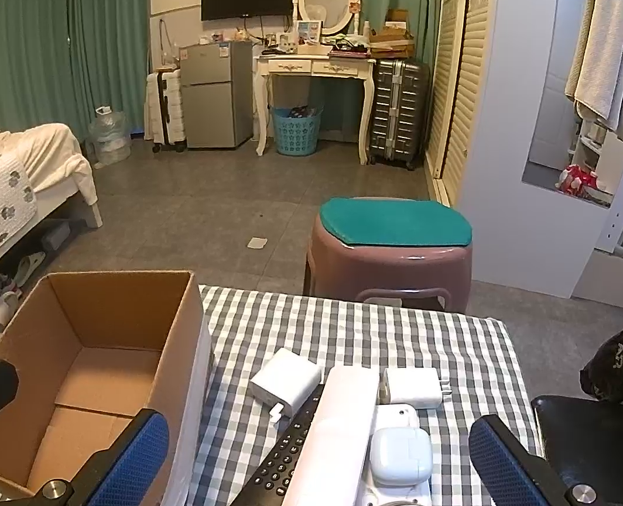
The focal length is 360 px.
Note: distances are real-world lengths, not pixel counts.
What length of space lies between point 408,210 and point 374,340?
44.0 centimetres

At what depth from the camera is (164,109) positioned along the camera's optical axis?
2449mm

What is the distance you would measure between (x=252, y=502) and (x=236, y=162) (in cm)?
230.4

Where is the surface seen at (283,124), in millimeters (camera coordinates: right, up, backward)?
(-192, 880, -2345)

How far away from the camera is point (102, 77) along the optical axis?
277.9cm

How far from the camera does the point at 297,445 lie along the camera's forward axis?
10.62 inches

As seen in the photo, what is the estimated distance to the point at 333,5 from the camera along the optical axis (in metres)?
2.09

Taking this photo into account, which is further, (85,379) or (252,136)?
(252,136)

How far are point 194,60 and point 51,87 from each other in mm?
1667

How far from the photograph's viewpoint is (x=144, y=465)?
8.3 cm

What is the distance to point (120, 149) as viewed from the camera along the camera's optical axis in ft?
8.31

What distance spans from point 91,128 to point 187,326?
2874 mm

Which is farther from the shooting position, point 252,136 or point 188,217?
point 252,136

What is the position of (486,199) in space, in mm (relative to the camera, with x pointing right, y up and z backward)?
(599, 201, -1138)

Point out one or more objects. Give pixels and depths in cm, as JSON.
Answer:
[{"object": "empty cardboard box", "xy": [98, 384], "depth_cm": 32.3}, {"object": "checked tablecloth", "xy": [466, 337], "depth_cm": 39.2}, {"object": "black remote", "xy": [277, 463], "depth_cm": 25.5}, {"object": "long white remote", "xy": [321, 478], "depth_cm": 21.3}, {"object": "pale earbud case", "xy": [400, 455], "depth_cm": 23.3}]

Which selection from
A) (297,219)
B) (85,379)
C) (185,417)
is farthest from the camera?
(297,219)

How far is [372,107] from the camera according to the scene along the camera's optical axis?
2.13 m

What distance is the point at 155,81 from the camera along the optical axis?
231.7cm
